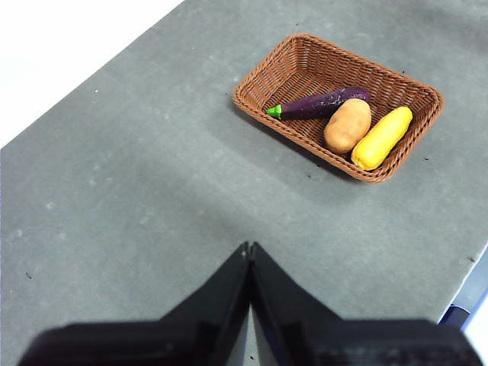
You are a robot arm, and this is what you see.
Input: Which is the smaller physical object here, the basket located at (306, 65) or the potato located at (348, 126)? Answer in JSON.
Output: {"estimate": "potato"}
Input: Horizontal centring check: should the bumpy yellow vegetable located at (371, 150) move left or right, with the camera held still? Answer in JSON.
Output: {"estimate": "left"}
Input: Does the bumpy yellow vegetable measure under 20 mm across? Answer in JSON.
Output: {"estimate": false}
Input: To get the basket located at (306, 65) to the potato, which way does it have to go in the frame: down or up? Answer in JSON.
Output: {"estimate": "down"}
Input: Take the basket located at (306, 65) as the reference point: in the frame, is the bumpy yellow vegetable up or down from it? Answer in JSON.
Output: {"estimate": "down"}
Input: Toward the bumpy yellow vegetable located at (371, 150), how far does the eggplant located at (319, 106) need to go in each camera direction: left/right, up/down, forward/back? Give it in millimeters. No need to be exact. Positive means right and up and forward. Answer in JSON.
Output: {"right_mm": 59, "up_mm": -80, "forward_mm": -77}
